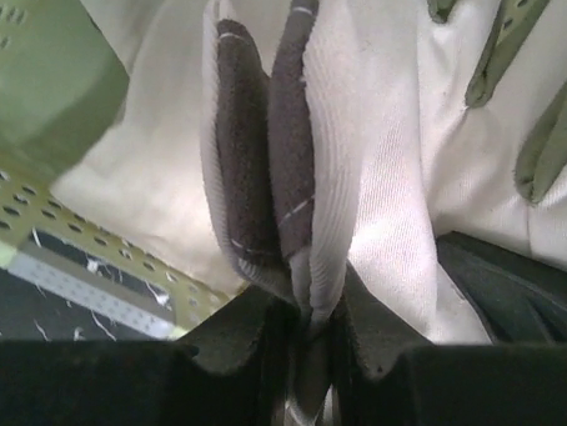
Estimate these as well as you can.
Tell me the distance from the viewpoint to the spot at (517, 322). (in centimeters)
15.5cm

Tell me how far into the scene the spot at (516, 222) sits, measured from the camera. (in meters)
0.148m

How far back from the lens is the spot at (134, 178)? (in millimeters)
264mm

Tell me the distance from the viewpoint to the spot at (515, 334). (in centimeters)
15.9cm

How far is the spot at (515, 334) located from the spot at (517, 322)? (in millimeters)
7mm

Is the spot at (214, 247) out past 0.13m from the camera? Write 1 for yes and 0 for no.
1

